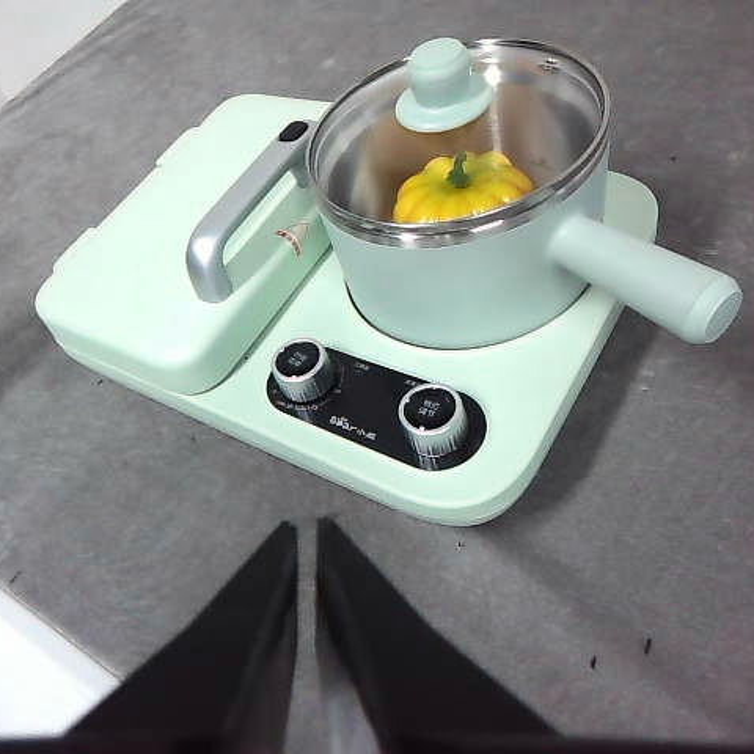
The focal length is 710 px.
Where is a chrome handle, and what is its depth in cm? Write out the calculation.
Location: (236, 211)
Edges: (193, 286), (314, 121)
Size in pixels = √((314 − 193)² + (286 − 121)²) = 205 px
True size ≈ 13.3 cm
Distance from the camera = focal length × true size / size in pixels = 710 × 13.3 / 205 = 46.1 cm
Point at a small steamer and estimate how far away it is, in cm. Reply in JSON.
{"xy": [464, 250], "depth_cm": 33.9}
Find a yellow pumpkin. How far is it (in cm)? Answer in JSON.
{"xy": [462, 189], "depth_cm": 39.9}
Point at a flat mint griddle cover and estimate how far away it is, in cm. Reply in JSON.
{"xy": [157, 277], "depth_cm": 46.5}
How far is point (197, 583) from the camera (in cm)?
42.0
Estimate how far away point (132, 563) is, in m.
0.442
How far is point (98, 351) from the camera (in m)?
0.465
